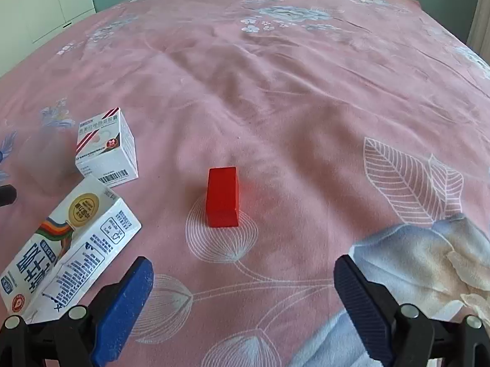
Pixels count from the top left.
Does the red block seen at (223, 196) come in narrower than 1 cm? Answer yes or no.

No.

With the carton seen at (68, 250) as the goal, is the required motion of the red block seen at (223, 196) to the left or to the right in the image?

Left.

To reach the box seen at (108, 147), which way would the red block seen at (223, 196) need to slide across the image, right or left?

Left.

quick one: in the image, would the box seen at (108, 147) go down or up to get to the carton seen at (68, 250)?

Down.

